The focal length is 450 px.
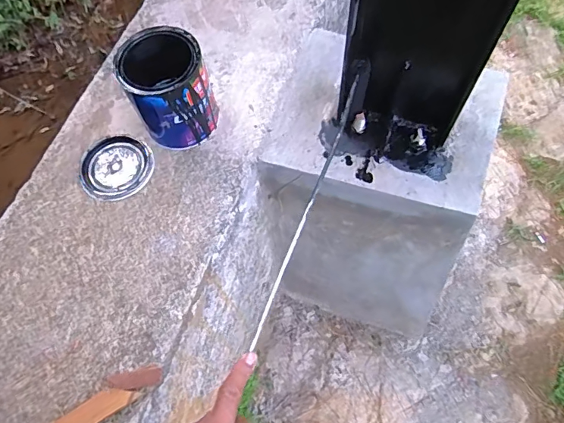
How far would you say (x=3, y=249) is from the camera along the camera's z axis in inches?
23.43

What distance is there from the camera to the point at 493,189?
4.152 ft

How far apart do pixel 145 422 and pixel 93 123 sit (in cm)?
42.7

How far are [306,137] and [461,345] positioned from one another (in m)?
0.744

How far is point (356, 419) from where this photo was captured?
1045 mm

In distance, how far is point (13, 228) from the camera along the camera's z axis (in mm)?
607

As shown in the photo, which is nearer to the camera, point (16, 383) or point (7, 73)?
point (16, 383)

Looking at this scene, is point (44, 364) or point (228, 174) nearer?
point (44, 364)

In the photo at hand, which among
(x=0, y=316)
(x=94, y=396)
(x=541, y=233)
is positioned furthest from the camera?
(x=541, y=233)

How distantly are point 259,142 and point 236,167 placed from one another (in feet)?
0.166

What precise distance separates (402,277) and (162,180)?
0.461 m

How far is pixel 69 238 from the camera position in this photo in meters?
0.598

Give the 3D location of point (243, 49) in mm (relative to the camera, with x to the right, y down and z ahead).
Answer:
(-61, -259, 723)

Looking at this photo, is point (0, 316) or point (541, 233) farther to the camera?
point (541, 233)

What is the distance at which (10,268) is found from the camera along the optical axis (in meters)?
0.583

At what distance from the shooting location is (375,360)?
42.97 inches

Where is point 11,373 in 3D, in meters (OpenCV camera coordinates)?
(-0.318, 0.190, 0.530)

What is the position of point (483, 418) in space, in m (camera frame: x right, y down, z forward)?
(0.466, 0.478, 1.044)

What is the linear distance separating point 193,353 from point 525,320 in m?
0.901

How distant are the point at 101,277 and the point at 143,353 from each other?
4.56 inches

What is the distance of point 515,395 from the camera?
3.482 feet

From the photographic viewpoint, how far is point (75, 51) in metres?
1.668

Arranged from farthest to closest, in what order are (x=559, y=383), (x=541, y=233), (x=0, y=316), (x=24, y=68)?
(x=24, y=68) → (x=541, y=233) → (x=559, y=383) → (x=0, y=316)
